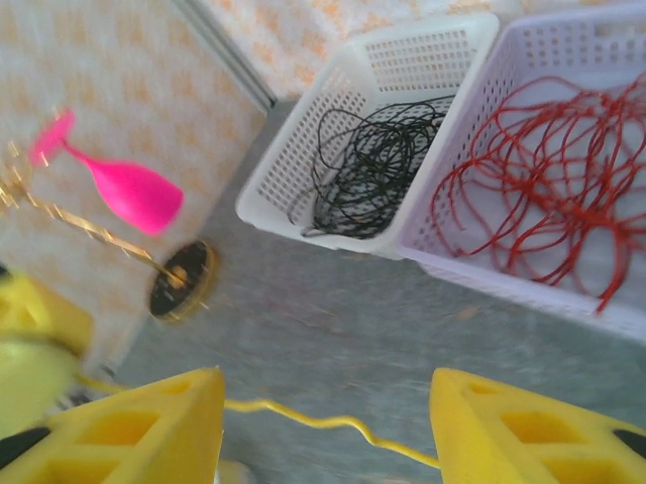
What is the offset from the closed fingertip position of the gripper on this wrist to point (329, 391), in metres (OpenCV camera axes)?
(0.002, 0.140, 0.356)

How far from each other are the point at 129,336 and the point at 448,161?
69.1 centimetres

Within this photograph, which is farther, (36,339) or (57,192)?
(57,192)

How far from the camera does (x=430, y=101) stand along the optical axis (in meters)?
0.595

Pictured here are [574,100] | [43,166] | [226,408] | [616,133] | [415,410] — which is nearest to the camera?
[415,410]

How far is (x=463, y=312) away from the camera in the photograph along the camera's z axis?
416 mm

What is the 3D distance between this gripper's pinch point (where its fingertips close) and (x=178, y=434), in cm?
3.7

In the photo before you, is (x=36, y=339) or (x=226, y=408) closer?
(x=36, y=339)

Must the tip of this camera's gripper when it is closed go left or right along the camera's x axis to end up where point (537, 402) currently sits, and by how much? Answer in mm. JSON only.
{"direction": "right", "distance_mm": 39}

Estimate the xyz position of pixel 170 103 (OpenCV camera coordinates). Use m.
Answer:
(-0.306, -0.264, 0.765)

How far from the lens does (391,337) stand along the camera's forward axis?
445 millimetres

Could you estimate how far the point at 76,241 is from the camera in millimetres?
687

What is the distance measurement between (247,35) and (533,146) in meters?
0.581

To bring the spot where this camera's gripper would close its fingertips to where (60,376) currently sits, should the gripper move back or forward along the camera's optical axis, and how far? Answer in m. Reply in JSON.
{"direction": "forward", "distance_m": 0.025}

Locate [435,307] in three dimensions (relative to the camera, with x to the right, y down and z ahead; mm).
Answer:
(120, 75, 434)

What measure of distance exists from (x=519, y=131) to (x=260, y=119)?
2.020ft

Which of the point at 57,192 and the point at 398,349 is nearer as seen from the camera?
the point at 398,349

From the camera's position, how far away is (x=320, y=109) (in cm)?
61.4

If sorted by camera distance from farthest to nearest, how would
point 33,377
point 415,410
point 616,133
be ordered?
1. point 616,133
2. point 415,410
3. point 33,377

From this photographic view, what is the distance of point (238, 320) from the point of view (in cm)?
58.5

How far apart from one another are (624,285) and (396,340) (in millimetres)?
221

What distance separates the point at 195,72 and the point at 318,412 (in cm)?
68.6

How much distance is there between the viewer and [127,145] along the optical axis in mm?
722

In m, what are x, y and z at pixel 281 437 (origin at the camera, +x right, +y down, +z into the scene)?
(-0.053, 0.229, 0.453)

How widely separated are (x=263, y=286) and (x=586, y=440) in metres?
0.550

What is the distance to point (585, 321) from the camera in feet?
1.131

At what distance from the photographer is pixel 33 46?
59.7 centimetres
